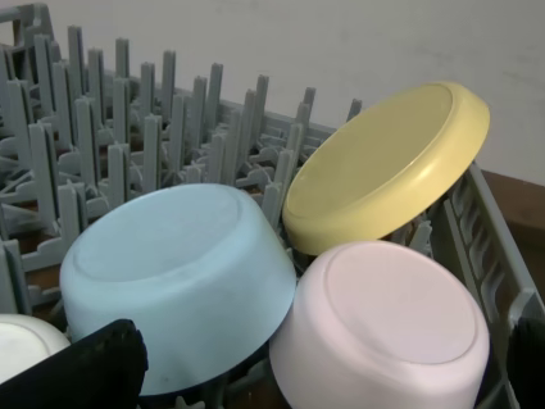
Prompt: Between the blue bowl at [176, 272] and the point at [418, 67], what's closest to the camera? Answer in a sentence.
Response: Between the blue bowl at [176, 272] and the point at [418, 67], the lens is nearest to the blue bowl at [176, 272].

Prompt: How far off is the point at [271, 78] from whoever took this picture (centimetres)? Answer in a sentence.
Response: The depth of the point at [271, 78] is 58.1 cm.

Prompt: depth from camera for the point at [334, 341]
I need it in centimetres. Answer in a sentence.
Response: The point at [334, 341] is at a depth of 18.4 cm.

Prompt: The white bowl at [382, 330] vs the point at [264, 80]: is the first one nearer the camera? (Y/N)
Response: Y.

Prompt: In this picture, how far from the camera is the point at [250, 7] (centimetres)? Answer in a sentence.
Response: The point at [250, 7] is at a depth of 53.9 cm.

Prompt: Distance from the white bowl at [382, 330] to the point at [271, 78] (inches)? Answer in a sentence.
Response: A straight line from the point at [271, 78] to the white bowl at [382, 330] would be 18.1 in long.

